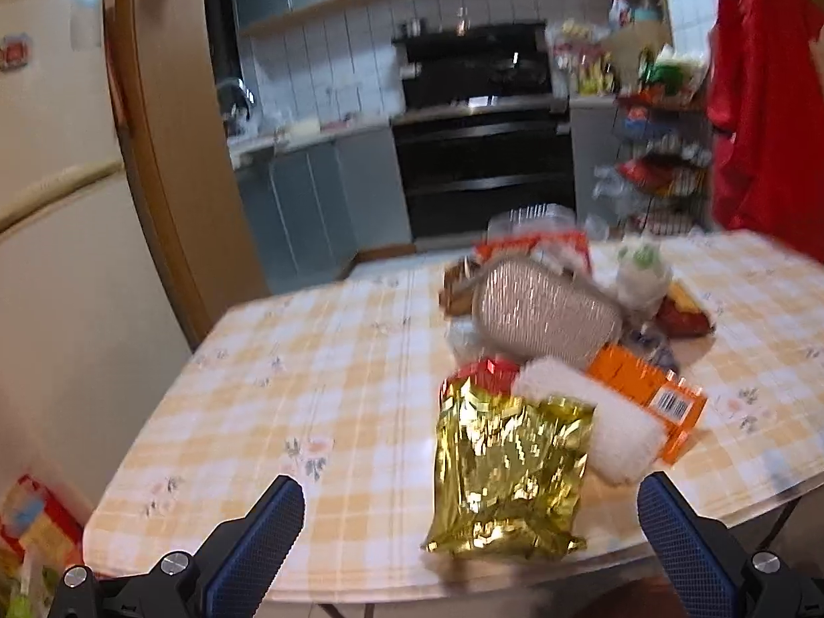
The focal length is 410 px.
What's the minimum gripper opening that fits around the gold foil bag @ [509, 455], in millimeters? 105 mm
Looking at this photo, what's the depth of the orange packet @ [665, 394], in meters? 0.349 m
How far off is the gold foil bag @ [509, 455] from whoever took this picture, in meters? 0.278 m
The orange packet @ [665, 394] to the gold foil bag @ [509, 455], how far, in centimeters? 17.3 cm
